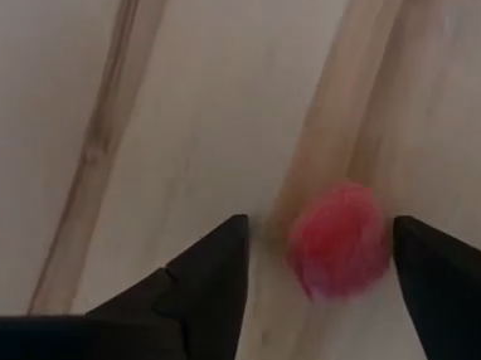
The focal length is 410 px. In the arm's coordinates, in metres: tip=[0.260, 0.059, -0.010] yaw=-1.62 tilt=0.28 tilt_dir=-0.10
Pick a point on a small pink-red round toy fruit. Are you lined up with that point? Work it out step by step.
Small pink-red round toy fruit: pixel (339, 242)
Where the gripper would land: (323, 237)
Offset right in the image ≈ 0.003 m
Offset up in the image ≈ 0.002 m
Image right, in the arm's axes = (cos(yaw), sin(yaw)) = (cos(-1.62), sin(-1.62)) = (-0.049, -0.999)
Image up, in the arm's axes = (-sin(yaw), cos(yaw)) = (0.999, -0.049)
Move = offset right · image right + offset up · image up = 0.003 · (-0.049, -0.999) + 0.002 · (0.999, -0.049) = (0.002, -0.003) m
Target = tip + move = (0.260, 0.059) + (0.002, -0.003) = (0.262, 0.056) m
Distance to move = √(0.002² + (-0.003)²) = 0.004 m
Lined up (within 0.02 m)? 0.004 < 0.02, so yes
